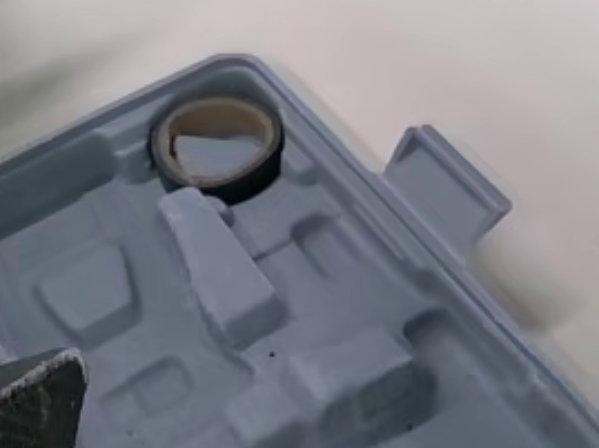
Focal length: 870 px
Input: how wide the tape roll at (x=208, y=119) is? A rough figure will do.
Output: 4 cm.
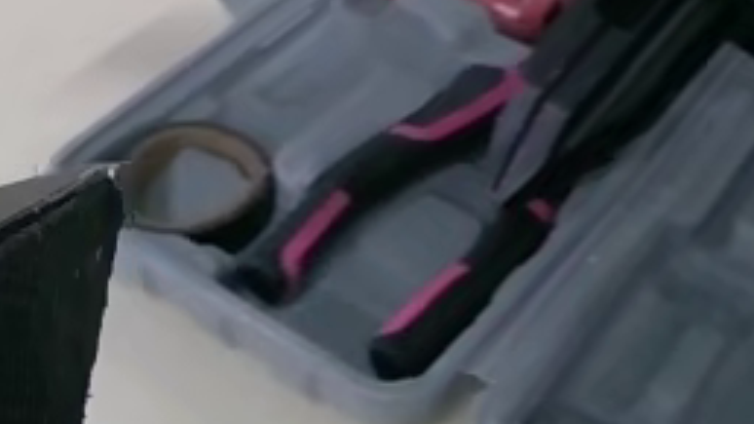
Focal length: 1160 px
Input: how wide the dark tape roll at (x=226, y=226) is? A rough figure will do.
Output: 4 cm.
